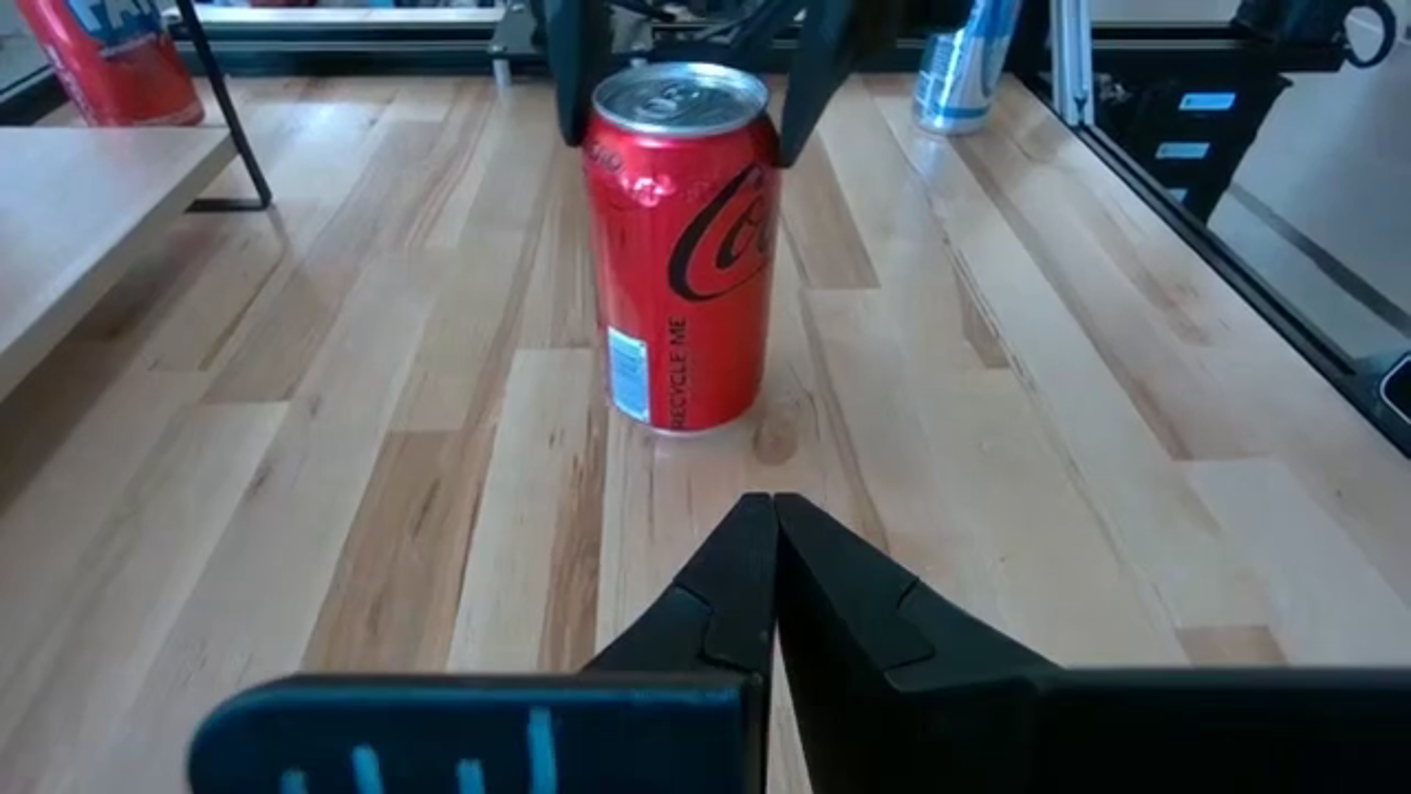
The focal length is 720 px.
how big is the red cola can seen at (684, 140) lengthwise Approx. 128 millimetres
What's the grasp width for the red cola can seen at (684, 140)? Approx. 59 millimetres
